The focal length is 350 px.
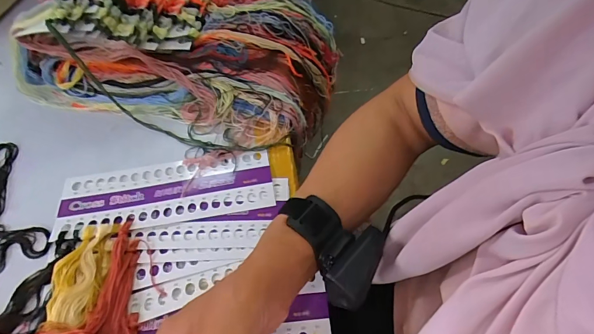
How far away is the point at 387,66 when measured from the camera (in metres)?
1.577

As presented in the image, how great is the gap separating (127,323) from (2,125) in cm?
35.3

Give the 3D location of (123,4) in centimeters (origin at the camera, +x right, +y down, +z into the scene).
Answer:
(-21.7, -20.4, 44.0)

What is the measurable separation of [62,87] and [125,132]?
12.7 cm

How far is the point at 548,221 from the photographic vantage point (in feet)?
0.527

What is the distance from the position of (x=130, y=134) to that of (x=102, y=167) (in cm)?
5.6

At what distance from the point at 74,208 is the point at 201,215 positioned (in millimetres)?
148

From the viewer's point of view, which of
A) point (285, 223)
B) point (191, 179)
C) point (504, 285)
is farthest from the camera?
point (191, 179)

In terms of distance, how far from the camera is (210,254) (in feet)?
1.200

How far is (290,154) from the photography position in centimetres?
43.3

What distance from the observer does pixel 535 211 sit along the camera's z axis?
0.167 metres

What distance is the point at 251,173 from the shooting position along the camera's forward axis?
0.419m

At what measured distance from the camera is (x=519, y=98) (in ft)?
0.669

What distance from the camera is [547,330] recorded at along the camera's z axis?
17.6 centimetres

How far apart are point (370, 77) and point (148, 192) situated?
4.321ft

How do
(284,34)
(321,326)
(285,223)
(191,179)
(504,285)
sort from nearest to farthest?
(504,285) < (285,223) < (321,326) < (191,179) < (284,34)

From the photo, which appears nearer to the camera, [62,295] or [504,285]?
[504,285]

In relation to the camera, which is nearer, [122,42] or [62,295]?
[62,295]

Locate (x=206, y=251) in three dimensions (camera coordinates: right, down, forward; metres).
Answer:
(-0.095, 0.089, 0.368)

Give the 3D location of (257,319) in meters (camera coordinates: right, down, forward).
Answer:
(-0.028, 0.110, 0.252)

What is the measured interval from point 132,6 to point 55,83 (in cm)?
17.2

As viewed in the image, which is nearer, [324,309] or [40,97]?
[324,309]

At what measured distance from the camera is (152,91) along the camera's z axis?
48.1cm
